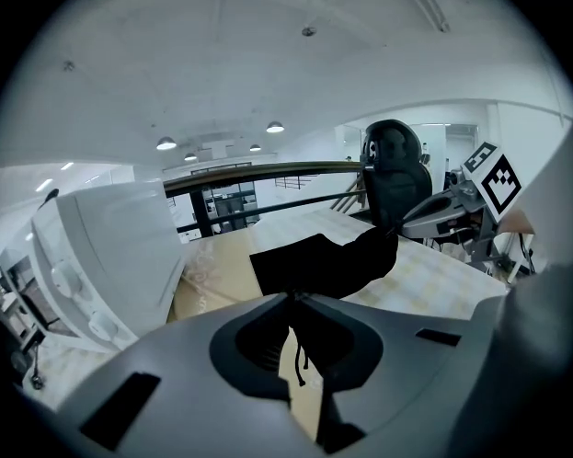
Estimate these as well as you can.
**Question:** Compute the norm of the vector from the surface at (x=232, y=142) to the surface at (x=313, y=108).
**Answer:** I get 336 centimetres.

**Question:** How far back from the lens is the surface at (x=305, y=135)?
**Answer:** Looks like 430 centimetres.

**Question:** Camera-to-surface at (x=398, y=251) range?
**Answer:** About 33 centimetres from the camera.

**Question:** Please compute the straight-line distance between the surface at (x=352, y=234) and the surface at (x=305, y=135).
**Answer:** Around 508 centimetres.

**Question:** From the camera, how far is the surface at (x=260, y=104)?
**Answer:** It's 317 centimetres away.

**Question:** Which is closer to where the photo was taken from, the surface at (x=313, y=108) or the surface at (x=242, y=141)?
**Answer:** That would be the surface at (x=313, y=108).

